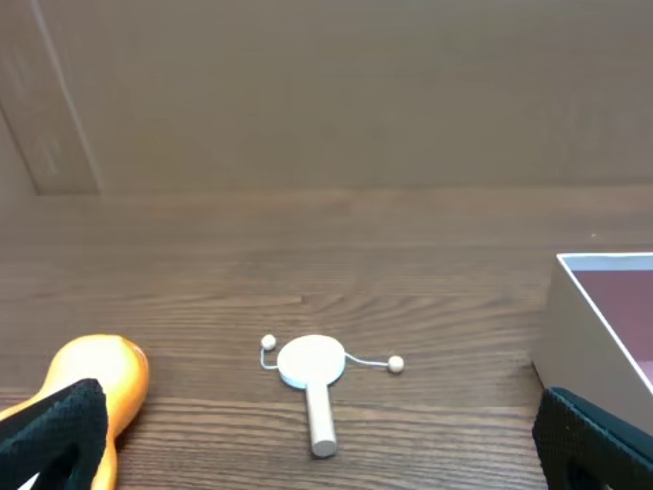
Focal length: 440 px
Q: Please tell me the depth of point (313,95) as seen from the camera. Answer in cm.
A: 54.2cm
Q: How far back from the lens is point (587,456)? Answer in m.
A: 0.078m
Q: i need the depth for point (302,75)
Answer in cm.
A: 53.1cm
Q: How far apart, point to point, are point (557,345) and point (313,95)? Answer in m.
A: 0.398m
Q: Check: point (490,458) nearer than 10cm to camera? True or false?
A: false
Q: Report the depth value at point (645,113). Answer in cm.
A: 50.6cm
